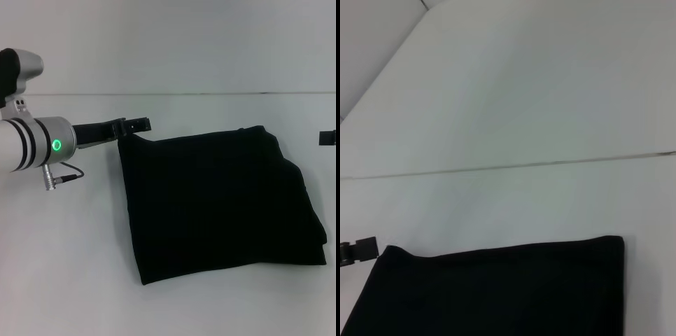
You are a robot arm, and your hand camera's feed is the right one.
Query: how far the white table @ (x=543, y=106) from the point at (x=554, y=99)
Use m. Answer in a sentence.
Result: The actual distance between the white table @ (x=543, y=106) and the point at (x=554, y=99) is close to 0.015 m.
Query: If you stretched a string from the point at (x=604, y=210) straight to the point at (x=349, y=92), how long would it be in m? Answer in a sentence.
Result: The direct distance between the point at (x=604, y=210) and the point at (x=349, y=92) works out to 0.763 m.
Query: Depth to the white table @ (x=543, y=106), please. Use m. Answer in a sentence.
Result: The white table @ (x=543, y=106) has a depth from the camera of 0.537 m.
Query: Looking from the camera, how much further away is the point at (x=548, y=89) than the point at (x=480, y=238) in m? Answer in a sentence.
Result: The camera's distance to the point at (x=548, y=89) is greater than its distance to the point at (x=480, y=238) by 0.121 m.
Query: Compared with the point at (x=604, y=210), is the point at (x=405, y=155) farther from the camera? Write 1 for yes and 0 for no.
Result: 1
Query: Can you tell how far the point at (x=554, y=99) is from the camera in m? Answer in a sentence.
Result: The image puts the point at (x=554, y=99) at a depth of 0.534 m.
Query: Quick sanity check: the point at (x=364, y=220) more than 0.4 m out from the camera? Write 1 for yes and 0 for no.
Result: 1
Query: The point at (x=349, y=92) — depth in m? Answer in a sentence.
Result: Judging by eye, the point at (x=349, y=92) is 0.960 m from the camera.
